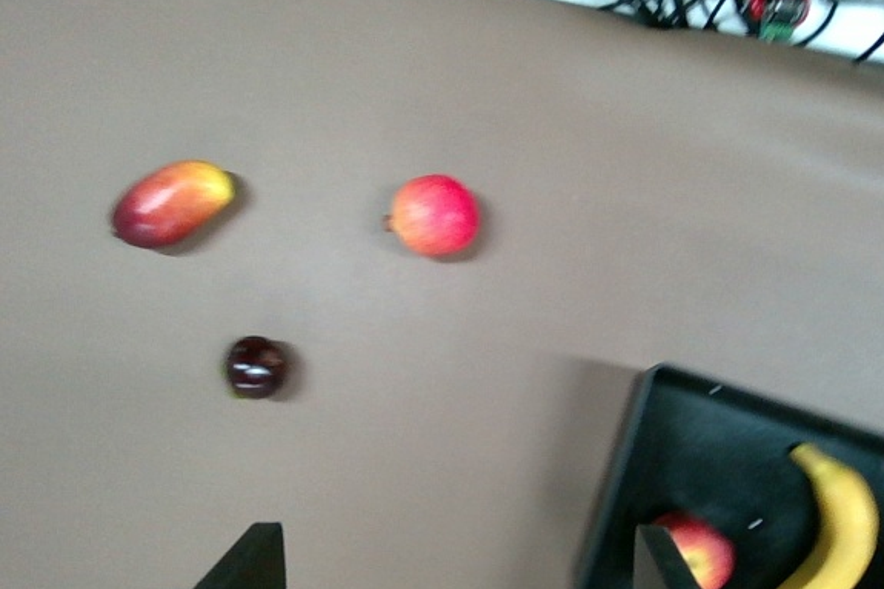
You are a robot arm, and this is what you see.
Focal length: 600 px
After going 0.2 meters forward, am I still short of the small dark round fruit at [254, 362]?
yes
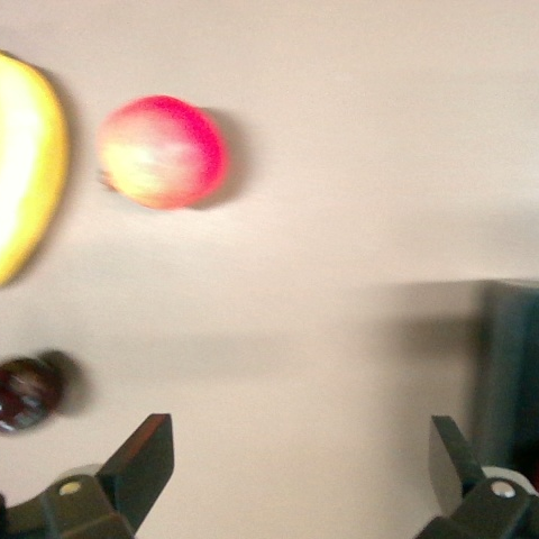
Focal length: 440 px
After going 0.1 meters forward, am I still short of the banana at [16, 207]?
yes
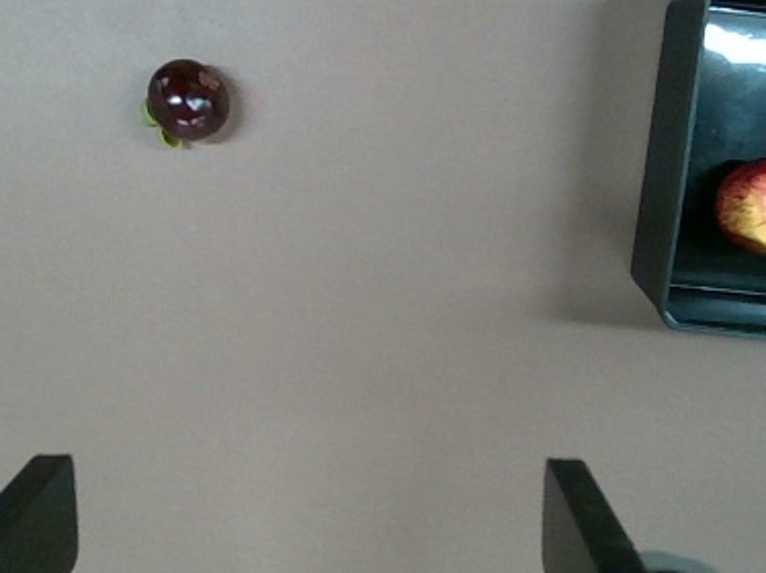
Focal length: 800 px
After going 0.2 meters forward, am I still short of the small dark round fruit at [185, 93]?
yes
